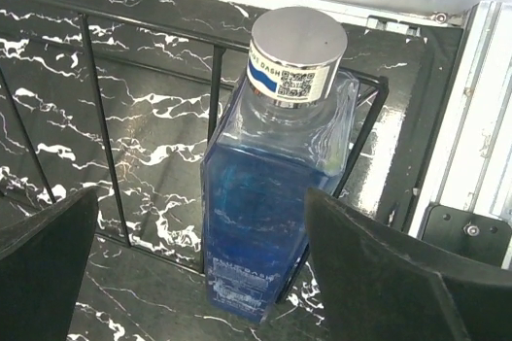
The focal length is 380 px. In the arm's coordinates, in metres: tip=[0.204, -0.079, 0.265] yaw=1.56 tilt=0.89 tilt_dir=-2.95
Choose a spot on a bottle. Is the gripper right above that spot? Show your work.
Bottle: pixel (279, 142)
Where the gripper would land: (261, 167)
Gap right in the image ≈ 0.030 m
Gap up in the image ≈ 0.023 m
Image right, in the arm's axes = (cos(yaw), sin(yaw)) = (cos(1.56), sin(1.56)) = (0.011, 1.000)
Image up, in the arm's axes = (-sin(yaw), cos(yaw)) = (-1.000, 0.011)
Move = gap right × image right + gap up × image up = 0.030 × (0.011, 1.000) + 0.023 × (-1.000, 0.011) = (-0.023, 0.030) m
Goal = tip + move = (0.204, -0.079) + (-0.023, 0.030) = (0.181, -0.049) m
Length of the move = √((-0.023)² + 0.030²) = 0.038 m
Lined up (within 0.02 m)? 0.038 ≥ 0.02, so no
